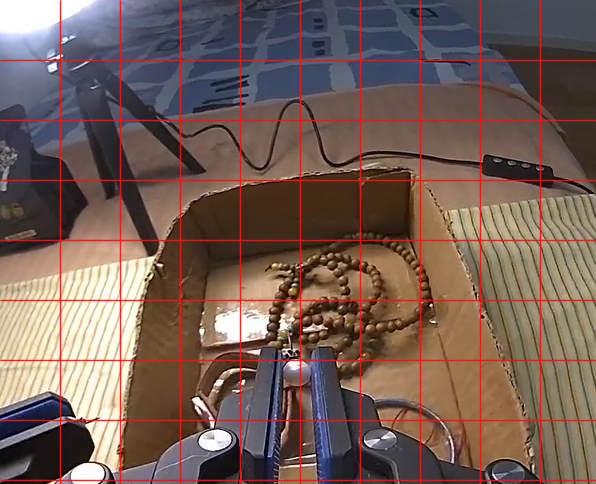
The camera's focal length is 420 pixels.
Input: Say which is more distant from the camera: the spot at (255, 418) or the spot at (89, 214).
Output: The spot at (89, 214).
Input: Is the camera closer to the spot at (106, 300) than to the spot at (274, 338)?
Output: No.
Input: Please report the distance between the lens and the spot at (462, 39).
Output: 630 millimetres.
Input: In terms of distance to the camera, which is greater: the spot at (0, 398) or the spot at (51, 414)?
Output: The spot at (0, 398).
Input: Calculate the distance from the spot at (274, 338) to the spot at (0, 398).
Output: 237 millimetres.
